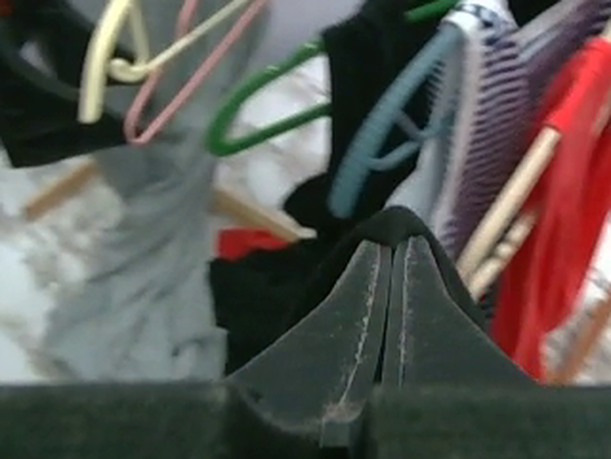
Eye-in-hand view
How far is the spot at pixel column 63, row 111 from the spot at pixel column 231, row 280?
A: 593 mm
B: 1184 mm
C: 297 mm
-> C
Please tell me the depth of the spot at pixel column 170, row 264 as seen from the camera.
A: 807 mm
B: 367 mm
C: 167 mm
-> A
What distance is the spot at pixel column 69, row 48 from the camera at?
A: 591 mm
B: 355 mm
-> A
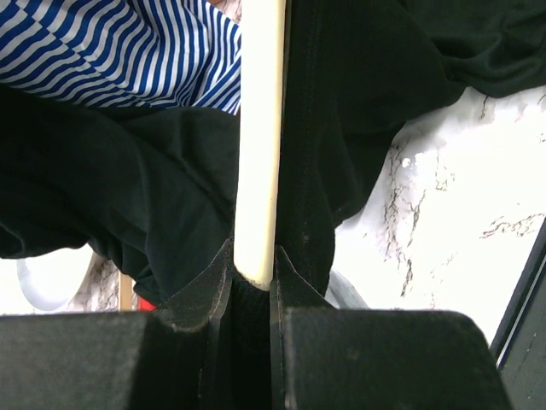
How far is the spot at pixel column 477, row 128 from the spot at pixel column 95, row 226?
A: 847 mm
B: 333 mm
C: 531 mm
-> B
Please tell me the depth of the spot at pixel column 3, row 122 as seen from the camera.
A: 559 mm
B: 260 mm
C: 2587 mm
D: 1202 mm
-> B
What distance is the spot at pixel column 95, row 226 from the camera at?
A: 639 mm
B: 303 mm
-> B
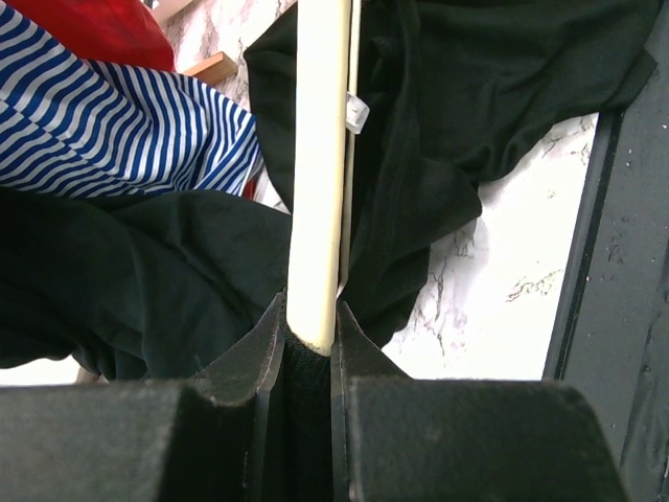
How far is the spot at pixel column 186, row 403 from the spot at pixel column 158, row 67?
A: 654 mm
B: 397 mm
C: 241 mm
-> B
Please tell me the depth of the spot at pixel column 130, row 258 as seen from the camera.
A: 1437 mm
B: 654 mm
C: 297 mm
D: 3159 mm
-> C
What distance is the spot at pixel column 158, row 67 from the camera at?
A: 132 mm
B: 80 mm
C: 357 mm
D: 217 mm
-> C
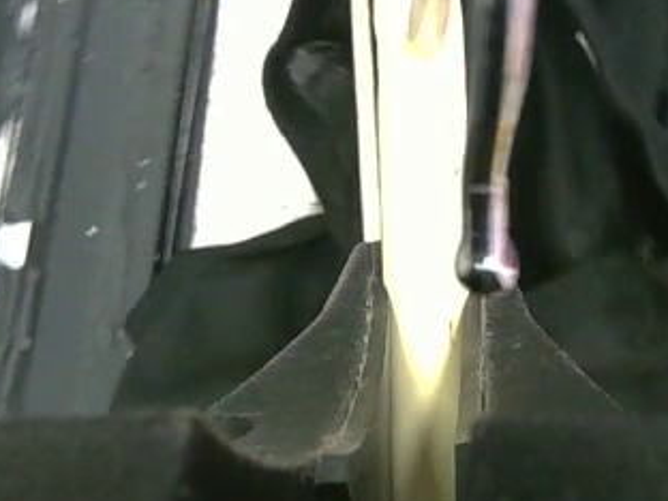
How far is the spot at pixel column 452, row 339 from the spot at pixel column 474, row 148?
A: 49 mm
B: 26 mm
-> B
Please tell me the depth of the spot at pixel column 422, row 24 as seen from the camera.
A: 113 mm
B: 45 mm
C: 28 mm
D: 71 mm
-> A
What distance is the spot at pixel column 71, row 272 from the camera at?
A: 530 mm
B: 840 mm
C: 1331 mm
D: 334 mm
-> D
